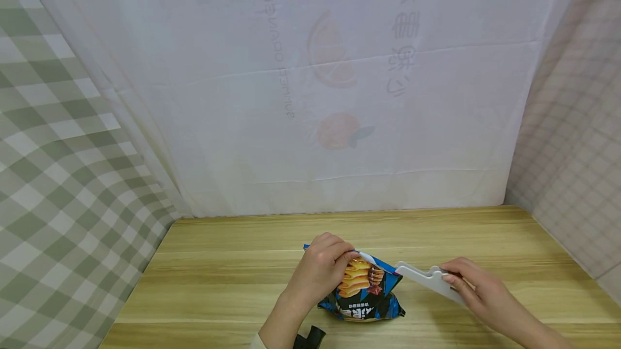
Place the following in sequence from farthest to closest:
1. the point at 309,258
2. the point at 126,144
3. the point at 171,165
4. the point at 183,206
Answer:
the point at 183,206 > the point at 171,165 > the point at 126,144 > the point at 309,258

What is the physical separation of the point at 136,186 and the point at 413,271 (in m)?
0.648

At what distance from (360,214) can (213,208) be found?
1.431ft

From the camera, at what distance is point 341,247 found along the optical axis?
364mm

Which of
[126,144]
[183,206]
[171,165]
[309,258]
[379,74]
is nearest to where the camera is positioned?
[309,258]

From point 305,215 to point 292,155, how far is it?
0.230 meters

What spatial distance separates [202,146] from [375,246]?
0.496 metres

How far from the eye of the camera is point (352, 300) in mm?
389

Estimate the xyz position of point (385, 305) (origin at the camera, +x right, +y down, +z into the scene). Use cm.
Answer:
(14.8, 26.9, 41.6)

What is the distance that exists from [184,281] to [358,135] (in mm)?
563

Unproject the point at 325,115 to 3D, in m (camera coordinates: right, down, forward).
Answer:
(0.042, -0.138, 0.477)

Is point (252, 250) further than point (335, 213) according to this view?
No

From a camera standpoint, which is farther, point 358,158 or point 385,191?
point 385,191

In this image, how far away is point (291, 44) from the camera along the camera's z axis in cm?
38.5

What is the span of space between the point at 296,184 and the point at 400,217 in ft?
1.005

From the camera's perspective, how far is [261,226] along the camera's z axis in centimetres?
65.7

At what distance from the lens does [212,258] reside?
59.0cm

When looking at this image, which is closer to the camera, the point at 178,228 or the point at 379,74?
the point at 379,74

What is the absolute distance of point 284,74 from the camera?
416 millimetres

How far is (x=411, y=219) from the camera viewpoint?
2.028 ft

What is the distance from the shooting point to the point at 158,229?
0.645m

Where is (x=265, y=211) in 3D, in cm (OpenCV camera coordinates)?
(-11.9, 12.4, 68.0)

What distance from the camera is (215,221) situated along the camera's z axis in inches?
27.00
